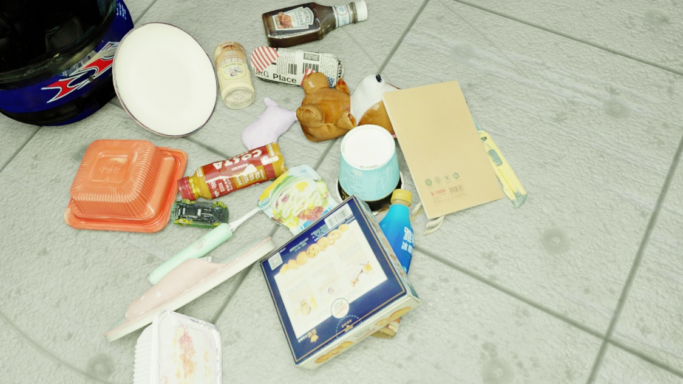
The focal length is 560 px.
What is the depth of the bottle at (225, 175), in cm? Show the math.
Edges: (179, 191), (283, 157)
Physical size ≈ 17.9 cm
Apparent size = √((283 - 179)² + (191 - 157)²) = 109 px
Distance = focal length · physical size / apparent size = 560 · 17.9 / 109 = 92.0 cm
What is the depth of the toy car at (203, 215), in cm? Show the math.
Edges: (171, 213), (228, 215)
Physical size ≈ 9.3 cm
Apparent size = √((228 - 171)² + (215 - 213)²) = 57 px
Distance = focal length · physical size / apparent size = 560 · 9.3 / 57 = 91.4 cm
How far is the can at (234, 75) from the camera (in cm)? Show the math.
Edges: (224, 41), (241, 109)
Physical size ≈ 12.4 cm
Apparent size = √((241 - 224)² + (109 - 41)²) = 70 px
Distance = focal length · physical size / apparent size = 560 · 12.4 / 70 = 99.2 cm
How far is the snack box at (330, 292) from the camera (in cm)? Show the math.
Edges: (278, 316), (392, 249)
Physical size ≈ 18.4 cm
Apparent size = √((392 - 278)² + (316 - 249)²) = 132 px
Distance = focal length · physical size / apparent size = 560 · 18.4 / 132 = 78.1 cm
